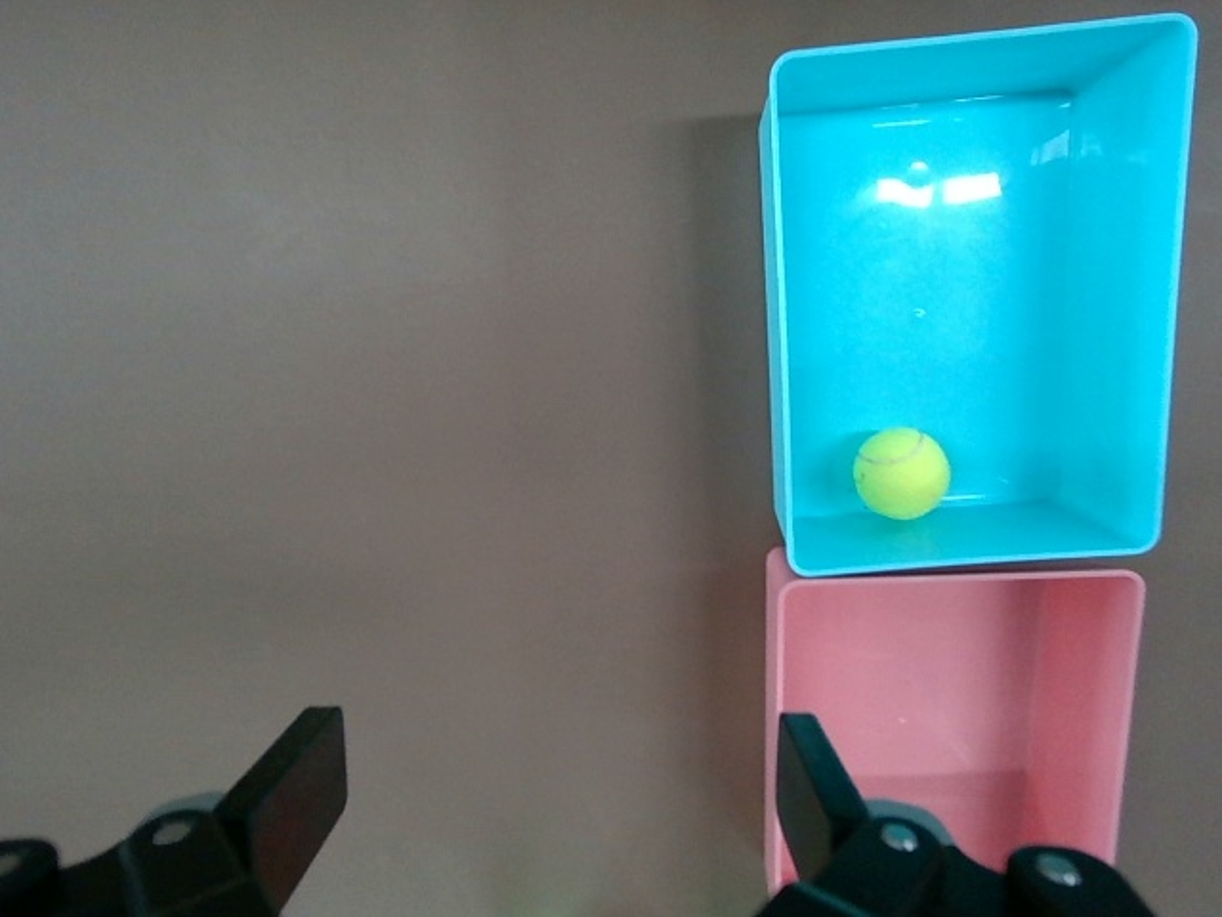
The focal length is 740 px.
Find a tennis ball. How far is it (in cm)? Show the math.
Pixel: (902, 469)
Endpoints: (854, 473), (949, 473)
Apparent span = 949 - 854 = 95 px
True span ≈ 6.7 cm
Depth = focal length · true span / apparent span = 740 · 6.7 / 95 = 52.2 cm
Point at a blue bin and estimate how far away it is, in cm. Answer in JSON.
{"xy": [974, 191], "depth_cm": 53.4}
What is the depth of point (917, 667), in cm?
60.2
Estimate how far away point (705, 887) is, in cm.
64.9
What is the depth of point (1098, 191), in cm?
50.0
